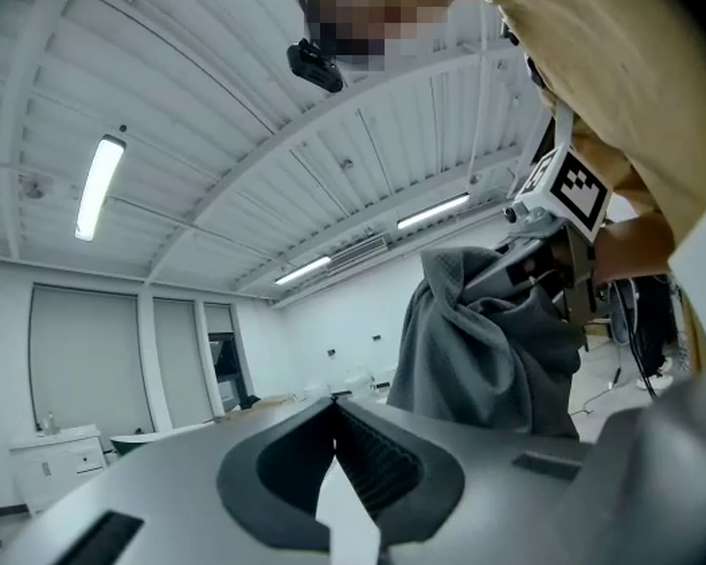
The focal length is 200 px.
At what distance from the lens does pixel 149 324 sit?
210.6 centimetres

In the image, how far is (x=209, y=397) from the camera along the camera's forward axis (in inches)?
101.36

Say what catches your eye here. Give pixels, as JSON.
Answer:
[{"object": "grey cloth", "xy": [488, 349]}]

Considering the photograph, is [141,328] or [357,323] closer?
[141,328]

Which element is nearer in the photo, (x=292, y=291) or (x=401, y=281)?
(x=401, y=281)

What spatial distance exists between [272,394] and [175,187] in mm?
4034

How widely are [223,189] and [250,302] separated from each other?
3217mm

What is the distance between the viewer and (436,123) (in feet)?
6.20

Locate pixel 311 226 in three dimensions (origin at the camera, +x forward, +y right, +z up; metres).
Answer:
(3.002, -0.620, 0.856)

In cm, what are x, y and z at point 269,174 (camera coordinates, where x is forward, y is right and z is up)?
(187.3, -83.0, 113.4)

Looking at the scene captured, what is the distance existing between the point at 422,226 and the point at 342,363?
11.299 feet

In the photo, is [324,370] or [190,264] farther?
[324,370]

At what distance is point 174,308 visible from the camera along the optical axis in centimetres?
265.1

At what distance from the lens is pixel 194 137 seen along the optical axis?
1.18m

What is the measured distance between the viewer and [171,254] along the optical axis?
2.00m

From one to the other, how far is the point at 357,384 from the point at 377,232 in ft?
9.42

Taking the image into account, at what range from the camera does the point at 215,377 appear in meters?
2.79

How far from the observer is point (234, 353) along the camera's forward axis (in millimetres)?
3574
